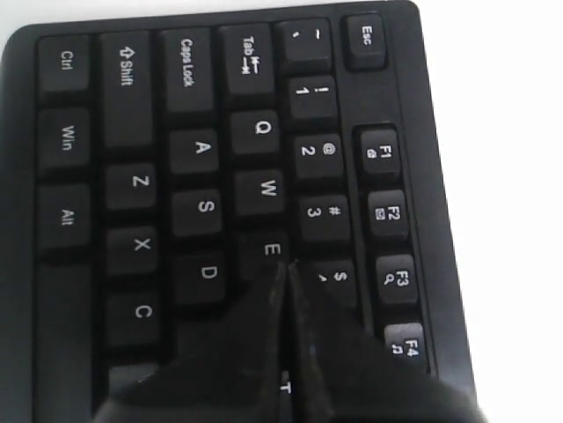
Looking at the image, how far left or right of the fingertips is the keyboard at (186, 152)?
Left by 0.030 metres.
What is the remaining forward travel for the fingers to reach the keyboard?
Approx. 0.027 metres.
